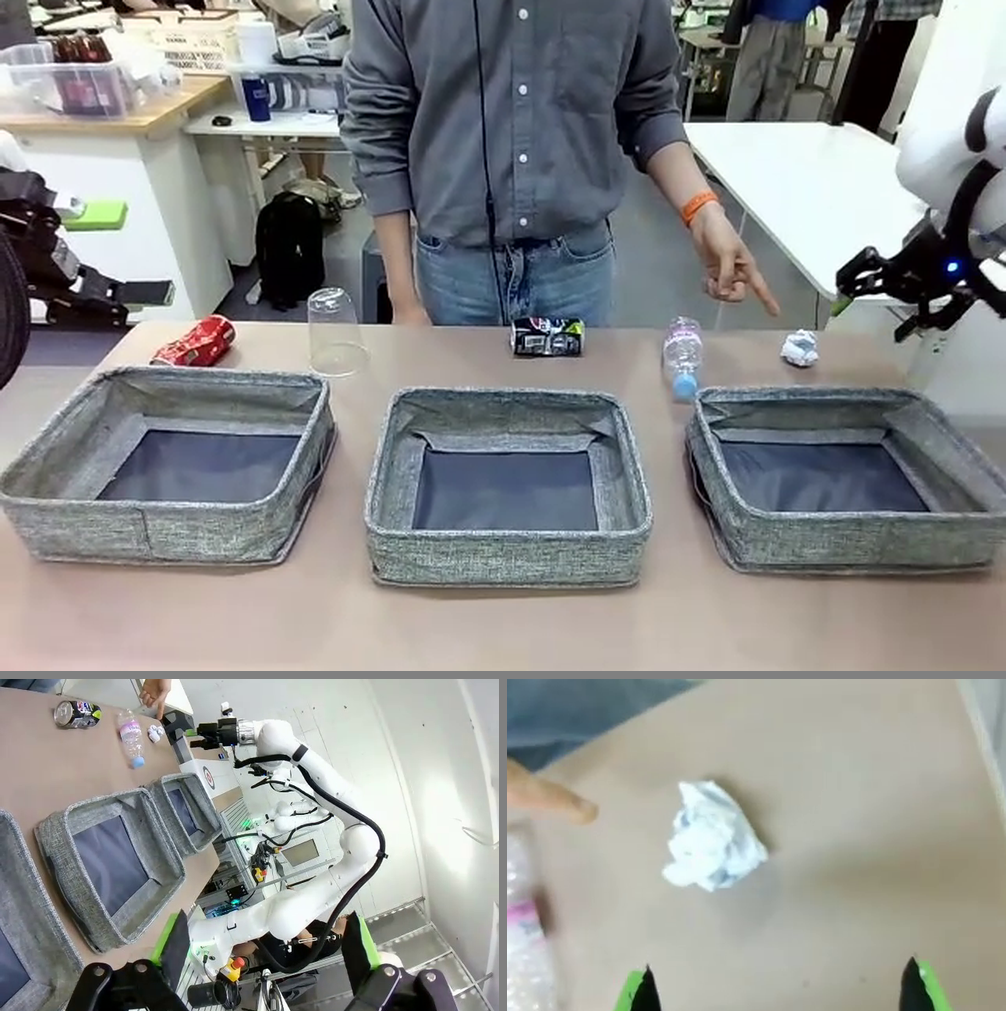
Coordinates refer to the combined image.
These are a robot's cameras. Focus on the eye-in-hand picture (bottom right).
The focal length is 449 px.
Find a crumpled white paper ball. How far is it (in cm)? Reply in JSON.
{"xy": [712, 836], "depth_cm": 20.8}
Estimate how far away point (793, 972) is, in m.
0.248
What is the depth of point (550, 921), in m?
0.313
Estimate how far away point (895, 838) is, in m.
0.217
